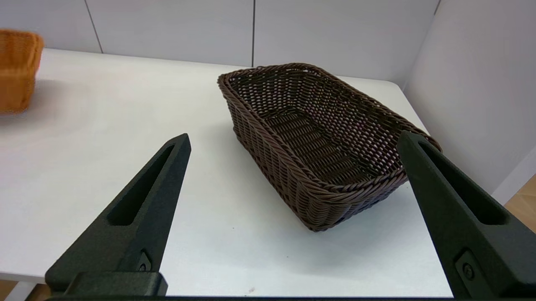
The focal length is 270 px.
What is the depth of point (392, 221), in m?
0.339
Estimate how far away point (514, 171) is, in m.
0.355
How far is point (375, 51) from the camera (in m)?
0.629
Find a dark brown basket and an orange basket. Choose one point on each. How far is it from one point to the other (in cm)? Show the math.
Dark brown basket: at (318, 138), depth ≈ 45.3 cm
Orange basket: at (17, 75), depth ≈ 43.9 cm
Difference across the image ≈ 50.4 cm
Depth difference = 45.3 − 43.9 = 1.4 cm
Straight-line distance = √(difference across the image² + depth difference²) = √(50.4² + 1.4²) = 50.4 cm
